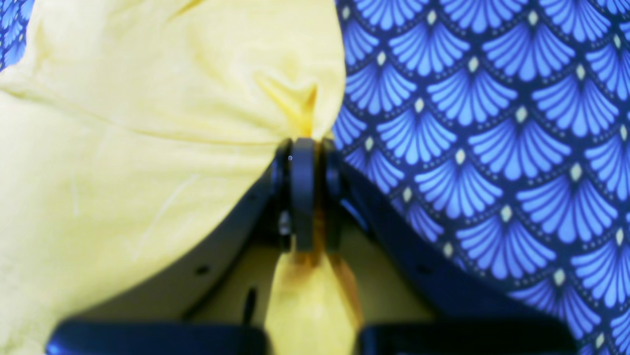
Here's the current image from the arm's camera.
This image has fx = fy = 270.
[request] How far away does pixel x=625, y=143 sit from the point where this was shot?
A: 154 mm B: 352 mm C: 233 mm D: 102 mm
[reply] D
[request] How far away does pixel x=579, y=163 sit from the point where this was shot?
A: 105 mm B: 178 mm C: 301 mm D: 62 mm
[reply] A
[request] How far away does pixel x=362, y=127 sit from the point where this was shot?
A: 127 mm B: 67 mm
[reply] A
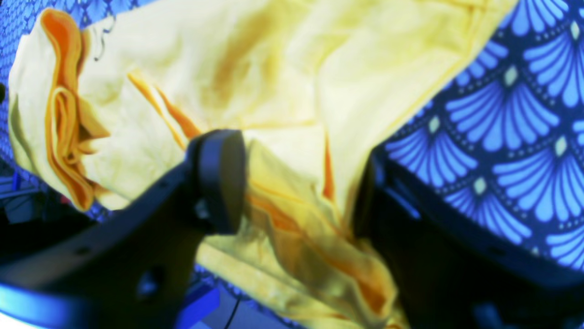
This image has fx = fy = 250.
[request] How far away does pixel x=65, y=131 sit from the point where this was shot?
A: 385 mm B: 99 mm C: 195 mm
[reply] C
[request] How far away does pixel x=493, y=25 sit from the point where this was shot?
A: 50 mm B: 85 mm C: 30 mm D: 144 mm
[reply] B
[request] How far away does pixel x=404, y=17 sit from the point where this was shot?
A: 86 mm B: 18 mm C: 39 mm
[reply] A
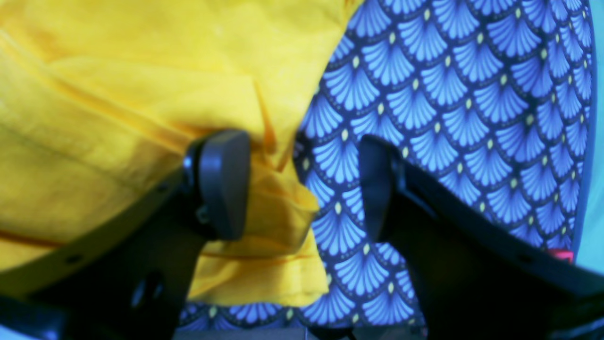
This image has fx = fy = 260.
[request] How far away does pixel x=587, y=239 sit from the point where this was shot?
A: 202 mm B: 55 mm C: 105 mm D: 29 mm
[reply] A
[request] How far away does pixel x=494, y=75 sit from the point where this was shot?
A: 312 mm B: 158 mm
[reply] B
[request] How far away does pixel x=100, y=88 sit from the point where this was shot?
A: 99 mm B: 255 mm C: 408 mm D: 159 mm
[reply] A
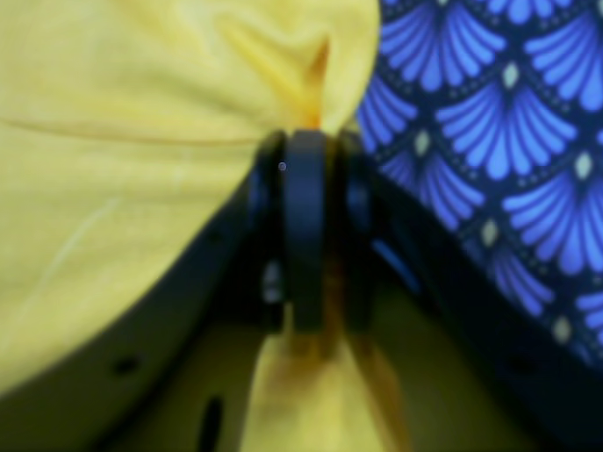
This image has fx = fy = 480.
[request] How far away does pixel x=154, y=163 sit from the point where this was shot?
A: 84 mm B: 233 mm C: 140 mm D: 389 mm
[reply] C
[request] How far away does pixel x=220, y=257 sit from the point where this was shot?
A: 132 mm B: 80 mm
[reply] B
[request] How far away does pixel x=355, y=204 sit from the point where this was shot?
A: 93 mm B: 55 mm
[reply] A
